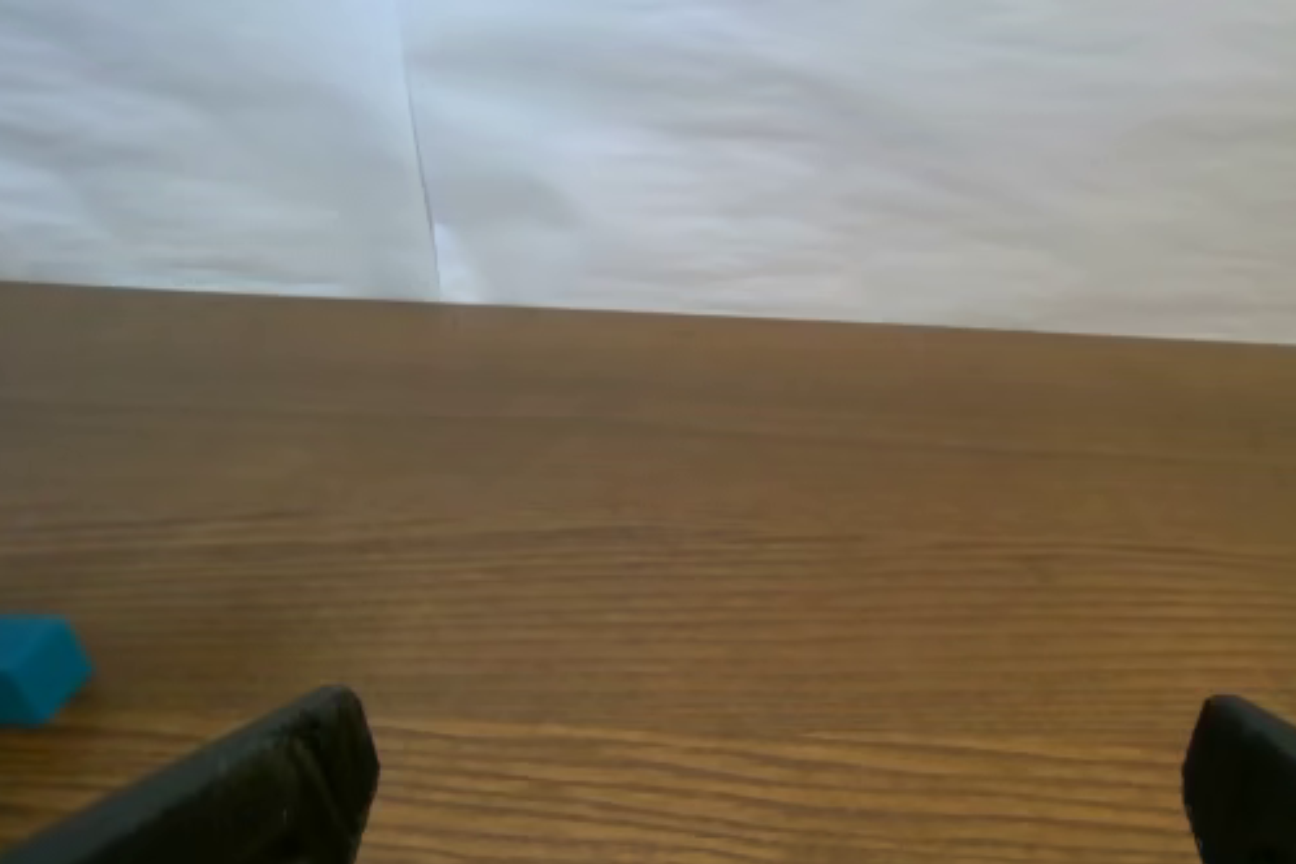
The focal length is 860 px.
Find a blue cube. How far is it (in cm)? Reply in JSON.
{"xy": [14, 667], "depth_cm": 28.9}
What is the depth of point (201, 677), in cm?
32.2
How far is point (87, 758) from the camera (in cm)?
28.9
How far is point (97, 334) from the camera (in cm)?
56.5
